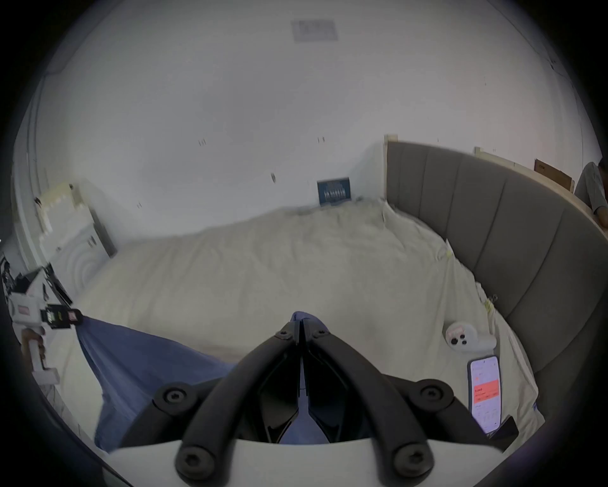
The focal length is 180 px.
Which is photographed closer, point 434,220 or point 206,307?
point 206,307

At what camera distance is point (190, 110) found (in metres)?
0.646

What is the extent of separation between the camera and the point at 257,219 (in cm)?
90.7

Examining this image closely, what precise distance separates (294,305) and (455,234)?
47.6cm

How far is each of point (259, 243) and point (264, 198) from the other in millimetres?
368

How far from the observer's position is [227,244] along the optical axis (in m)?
0.720

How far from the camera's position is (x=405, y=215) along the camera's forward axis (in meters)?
0.626

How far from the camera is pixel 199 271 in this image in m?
0.582

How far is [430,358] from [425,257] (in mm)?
286

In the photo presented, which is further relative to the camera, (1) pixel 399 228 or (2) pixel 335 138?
(2) pixel 335 138

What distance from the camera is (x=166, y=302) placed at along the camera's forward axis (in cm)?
45.3

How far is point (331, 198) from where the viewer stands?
96.3 cm

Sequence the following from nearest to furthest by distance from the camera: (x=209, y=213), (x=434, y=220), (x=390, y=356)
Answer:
(x=390, y=356) → (x=434, y=220) → (x=209, y=213)

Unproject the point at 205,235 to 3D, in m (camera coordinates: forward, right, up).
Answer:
(0.856, -0.516, 0.044)

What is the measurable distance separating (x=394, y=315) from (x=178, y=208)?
1.197m

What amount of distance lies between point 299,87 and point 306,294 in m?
0.896

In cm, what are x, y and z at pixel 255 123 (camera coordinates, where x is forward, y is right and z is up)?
(73.4, -24.0, 59.1)

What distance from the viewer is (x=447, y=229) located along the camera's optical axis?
0.421m

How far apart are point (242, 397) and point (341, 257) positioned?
0.488 m

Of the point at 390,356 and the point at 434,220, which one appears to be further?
the point at 434,220

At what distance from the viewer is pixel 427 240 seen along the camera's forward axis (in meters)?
0.477

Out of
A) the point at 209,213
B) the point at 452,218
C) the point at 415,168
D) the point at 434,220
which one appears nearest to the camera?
the point at 452,218

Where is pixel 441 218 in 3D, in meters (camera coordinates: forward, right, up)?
(0.445, 0.419, 0.077)
